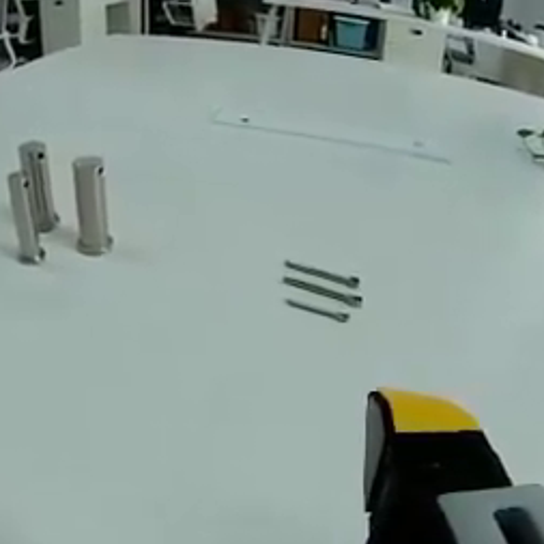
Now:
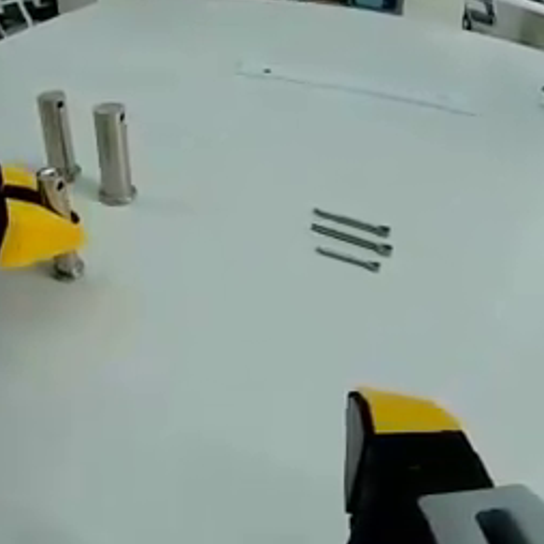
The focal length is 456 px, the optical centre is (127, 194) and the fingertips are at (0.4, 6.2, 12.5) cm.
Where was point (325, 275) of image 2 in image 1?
[296, 327]
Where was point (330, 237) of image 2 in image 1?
[300, 289]
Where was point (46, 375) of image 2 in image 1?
[24, 419]
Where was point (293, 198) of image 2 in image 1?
[265, 251]
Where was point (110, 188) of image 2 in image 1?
[88, 238]
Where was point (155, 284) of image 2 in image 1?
[130, 335]
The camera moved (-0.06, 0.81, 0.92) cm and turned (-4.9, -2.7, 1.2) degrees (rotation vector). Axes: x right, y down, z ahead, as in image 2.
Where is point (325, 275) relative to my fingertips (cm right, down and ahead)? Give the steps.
Match in image 1: (296, 327)
Lens distortion: too large to triangulate
Depth by eye ≈ 22.8 cm
Right of the camera ≈ 10.7 cm
Down from the camera ≈ 4.4 cm
From the fingertips = (right, down, depth) - fingertips = (10.7, 4.4, 22.8) - (0.4, 6.2, 12.5) = (10.3, -1.8, 10.3) cm
Would the fingertips close on that exact spot? no
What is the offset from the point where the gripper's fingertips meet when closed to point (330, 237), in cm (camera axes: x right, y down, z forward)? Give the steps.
Match in image 1: (300, 289)
Lens distortion: too large to triangulate
Depth by eye ≈ 25.3 cm
Right of the camera ≈ 12.1 cm
Down from the camera ≈ 2.6 cm
From the fingertips = (right, down, depth) - fingertips = (12.1, 2.6, 25.3) - (0.4, 6.2, 12.5) = (11.7, -3.6, 12.8) cm
Would the fingertips close on that exact spot? no
